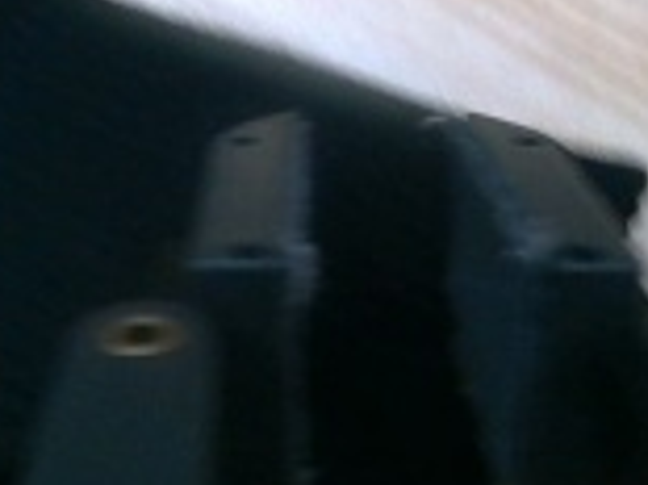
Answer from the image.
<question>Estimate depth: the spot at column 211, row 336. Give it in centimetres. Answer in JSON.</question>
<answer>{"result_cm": 7.1}</answer>
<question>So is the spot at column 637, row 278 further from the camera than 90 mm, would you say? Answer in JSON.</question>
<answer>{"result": false}</answer>
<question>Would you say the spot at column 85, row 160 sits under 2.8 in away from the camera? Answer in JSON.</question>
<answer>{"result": false}</answer>
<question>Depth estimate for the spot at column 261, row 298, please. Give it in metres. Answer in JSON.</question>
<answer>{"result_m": 0.073}</answer>
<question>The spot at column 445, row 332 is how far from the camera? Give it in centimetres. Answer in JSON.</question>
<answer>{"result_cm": 9.8}</answer>
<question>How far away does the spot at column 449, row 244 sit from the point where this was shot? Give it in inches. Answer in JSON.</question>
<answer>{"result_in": 3.9}</answer>
